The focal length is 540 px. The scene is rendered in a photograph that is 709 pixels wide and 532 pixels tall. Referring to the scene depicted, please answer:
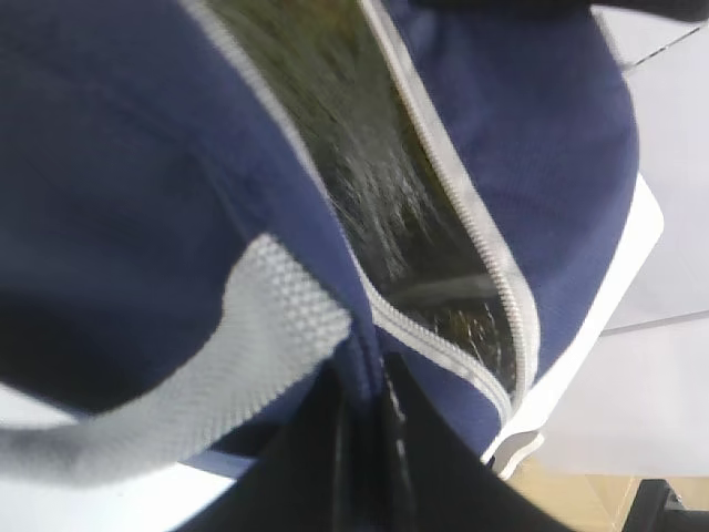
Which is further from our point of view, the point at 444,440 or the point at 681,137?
the point at 681,137

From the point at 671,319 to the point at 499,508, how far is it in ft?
3.188

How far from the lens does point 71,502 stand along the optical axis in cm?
24.4

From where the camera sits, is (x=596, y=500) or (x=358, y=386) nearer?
(x=358, y=386)

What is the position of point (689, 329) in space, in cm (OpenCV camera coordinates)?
(53.5, 13.1, 87.8)

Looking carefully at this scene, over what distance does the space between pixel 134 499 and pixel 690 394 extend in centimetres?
98.7

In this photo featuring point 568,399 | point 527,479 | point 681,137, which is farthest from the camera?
point 527,479

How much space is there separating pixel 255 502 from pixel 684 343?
1.005 meters

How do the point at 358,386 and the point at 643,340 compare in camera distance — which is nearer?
the point at 358,386

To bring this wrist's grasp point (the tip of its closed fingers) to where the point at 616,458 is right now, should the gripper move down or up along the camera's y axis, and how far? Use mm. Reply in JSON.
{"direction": "down", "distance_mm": 432}

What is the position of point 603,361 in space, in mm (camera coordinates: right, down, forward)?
(470, 216, 1039)

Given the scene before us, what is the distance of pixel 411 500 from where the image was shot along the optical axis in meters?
0.067

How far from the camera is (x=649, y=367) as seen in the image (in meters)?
0.974

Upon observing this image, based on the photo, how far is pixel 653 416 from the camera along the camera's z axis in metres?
1.048

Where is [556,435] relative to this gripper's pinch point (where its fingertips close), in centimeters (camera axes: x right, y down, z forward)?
(47.2, 40.9, 117.1)

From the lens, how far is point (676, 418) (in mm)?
1013

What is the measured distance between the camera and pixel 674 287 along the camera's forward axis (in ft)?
2.804

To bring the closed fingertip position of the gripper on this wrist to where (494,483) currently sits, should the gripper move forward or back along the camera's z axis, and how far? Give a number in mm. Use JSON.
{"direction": "back", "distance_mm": 50}

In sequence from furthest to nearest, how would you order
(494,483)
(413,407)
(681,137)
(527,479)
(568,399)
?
(527,479)
(568,399)
(681,137)
(413,407)
(494,483)

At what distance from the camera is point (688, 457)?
1062 mm

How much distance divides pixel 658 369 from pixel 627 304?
0.148m

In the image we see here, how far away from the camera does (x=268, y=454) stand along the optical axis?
0.257 feet

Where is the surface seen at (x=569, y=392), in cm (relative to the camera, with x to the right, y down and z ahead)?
(45.3, 30.6, 115.7)

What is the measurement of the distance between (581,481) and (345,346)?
167.5cm

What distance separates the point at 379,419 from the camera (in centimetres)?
9.2

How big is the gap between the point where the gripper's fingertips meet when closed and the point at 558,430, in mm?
1308

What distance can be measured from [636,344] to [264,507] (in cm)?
103.9
